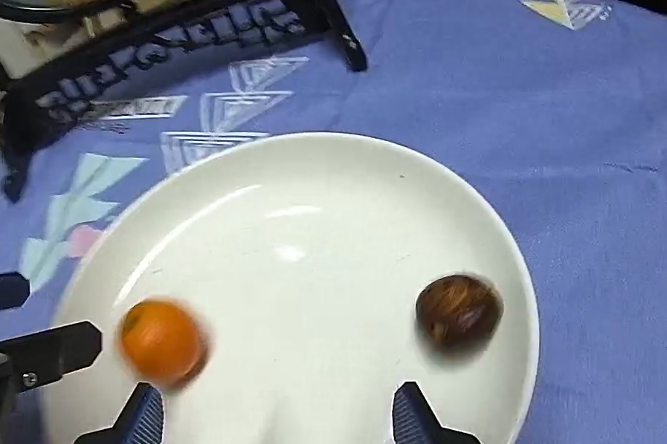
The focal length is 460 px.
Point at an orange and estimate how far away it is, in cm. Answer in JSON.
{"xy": [163, 344], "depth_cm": 21.6}
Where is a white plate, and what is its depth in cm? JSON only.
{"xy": [303, 246], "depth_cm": 26.5}
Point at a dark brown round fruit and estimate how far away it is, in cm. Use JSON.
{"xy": [460, 309], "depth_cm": 19.0}
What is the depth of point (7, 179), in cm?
41.3
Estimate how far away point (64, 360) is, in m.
0.150
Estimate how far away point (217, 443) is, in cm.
21.2
